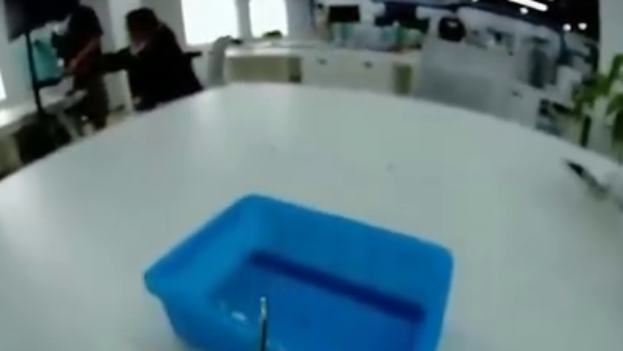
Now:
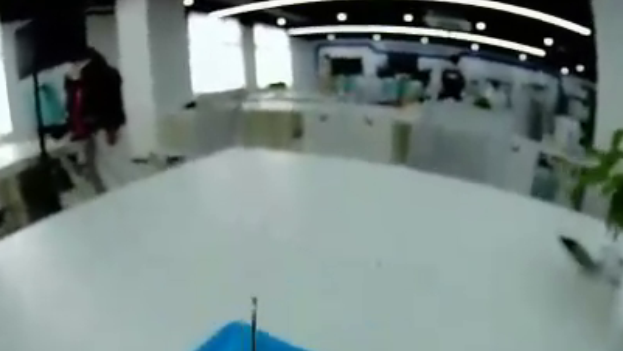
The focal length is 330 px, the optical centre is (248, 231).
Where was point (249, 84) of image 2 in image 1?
[243, 34]
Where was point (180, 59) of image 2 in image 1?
[173, 12]
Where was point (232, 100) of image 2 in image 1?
[227, 47]
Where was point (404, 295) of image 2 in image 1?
[418, 194]
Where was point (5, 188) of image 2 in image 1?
[2, 151]
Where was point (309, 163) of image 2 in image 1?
[312, 93]
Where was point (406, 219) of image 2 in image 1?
[412, 135]
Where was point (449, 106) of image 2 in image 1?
[450, 45]
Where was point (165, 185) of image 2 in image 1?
[166, 116]
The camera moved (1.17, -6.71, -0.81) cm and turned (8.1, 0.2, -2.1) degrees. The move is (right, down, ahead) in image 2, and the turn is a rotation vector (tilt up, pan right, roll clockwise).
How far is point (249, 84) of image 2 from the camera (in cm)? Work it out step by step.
Same point in image 1: (243, 34)
Lens distortion: too large to triangulate
Depth by eye ≈ 508.2 cm
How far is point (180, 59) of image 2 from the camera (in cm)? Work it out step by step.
Same point in image 1: (173, 12)
Lens distortion: too large to triangulate
Depth by eye ≈ 352.5 cm
